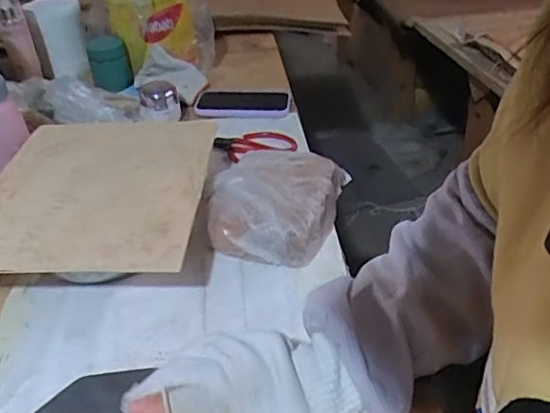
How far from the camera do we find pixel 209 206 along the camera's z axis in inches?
24.35

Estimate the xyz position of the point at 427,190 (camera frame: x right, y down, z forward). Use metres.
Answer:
(0.560, -0.058, 2.045)

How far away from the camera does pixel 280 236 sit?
1.907ft

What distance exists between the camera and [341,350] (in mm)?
395

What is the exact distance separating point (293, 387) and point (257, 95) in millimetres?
631

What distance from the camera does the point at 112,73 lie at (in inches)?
39.30

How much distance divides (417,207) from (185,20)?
1.249 m

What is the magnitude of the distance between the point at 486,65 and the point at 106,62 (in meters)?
1.006

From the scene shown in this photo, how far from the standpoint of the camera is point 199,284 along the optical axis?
590mm

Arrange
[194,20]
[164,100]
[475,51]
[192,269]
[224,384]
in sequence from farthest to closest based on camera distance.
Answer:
[475,51], [194,20], [164,100], [192,269], [224,384]

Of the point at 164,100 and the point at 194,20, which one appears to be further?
the point at 194,20

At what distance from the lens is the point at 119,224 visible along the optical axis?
1.810 feet

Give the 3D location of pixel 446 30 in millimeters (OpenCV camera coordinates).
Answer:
(486, -499, 1577)

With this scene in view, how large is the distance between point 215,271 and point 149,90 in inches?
15.61

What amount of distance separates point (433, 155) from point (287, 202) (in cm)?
161.9

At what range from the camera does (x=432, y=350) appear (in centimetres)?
41.4

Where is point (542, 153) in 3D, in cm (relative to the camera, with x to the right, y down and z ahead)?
(14.1, -2.8, 29.3)

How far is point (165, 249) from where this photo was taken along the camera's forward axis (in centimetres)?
51.9

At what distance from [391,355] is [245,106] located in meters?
0.592

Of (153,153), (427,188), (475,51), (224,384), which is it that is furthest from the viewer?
(427,188)

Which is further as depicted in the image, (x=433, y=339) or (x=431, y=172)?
(x=431, y=172)

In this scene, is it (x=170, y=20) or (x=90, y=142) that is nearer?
(x=90, y=142)

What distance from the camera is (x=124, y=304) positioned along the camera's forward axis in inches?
22.39
